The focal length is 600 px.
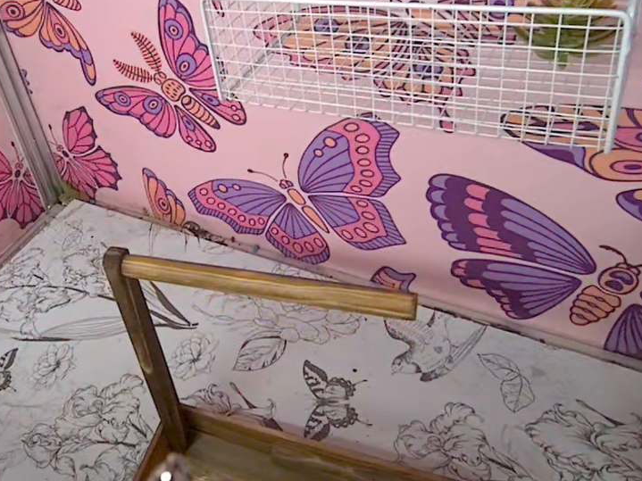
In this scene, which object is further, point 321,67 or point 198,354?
point 198,354

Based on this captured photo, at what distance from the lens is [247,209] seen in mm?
822

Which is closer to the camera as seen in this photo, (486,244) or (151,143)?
(486,244)

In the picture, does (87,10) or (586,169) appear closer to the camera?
(586,169)

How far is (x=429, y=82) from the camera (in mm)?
608

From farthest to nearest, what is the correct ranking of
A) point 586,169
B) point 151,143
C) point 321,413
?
1. point 151,143
2. point 321,413
3. point 586,169

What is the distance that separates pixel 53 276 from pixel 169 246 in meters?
0.173

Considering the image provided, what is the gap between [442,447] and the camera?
62.4 centimetres

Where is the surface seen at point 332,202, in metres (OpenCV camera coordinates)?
(0.008, -0.046, 0.749)

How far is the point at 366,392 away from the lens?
66.7 cm

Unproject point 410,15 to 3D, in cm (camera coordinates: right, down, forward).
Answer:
(7.7, -19.5, 57.0)

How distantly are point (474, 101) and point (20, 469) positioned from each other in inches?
22.71

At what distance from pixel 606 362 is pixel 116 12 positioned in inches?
25.44

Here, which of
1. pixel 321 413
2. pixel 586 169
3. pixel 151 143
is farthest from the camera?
pixel 151 143

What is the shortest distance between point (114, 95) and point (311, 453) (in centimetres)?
50.5

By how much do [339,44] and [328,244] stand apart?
26.3 cm

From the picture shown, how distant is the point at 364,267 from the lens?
79.4 centimetres

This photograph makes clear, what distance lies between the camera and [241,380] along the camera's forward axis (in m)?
0.683

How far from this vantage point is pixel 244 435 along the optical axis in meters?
0.607

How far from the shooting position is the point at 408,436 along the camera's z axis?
0.632 m

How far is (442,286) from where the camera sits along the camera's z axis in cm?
75.8

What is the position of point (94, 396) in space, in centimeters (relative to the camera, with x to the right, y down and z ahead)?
(-26.3, 16.7, 67.2)

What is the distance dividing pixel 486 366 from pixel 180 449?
12.71 inches
